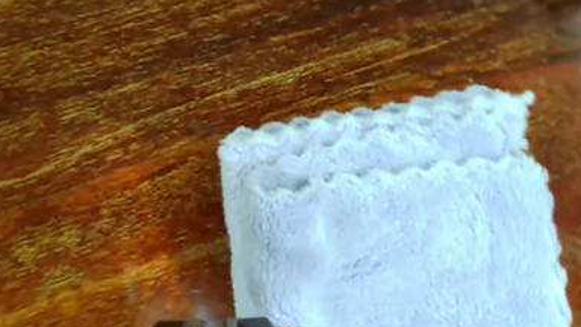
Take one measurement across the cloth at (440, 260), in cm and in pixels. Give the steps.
Physical size: about 14.9 cm
Opposite edges: (233, 287), (558, 246)
Size in the image = sqrt((558 - 233)^2 + (287 - 246)^2) = 328 px
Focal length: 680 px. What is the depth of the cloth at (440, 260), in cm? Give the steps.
Depth = focal length * physical size / size in the image = 680 * 14.9 / 328 = 30.9 cm
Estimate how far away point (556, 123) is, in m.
0.334
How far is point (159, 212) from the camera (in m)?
0.327
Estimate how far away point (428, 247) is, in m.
0.305
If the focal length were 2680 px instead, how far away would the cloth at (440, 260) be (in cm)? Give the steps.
Depth = focal length * physical size / size in the image = 2680 * 14.9 / 328 = 121.7 cm
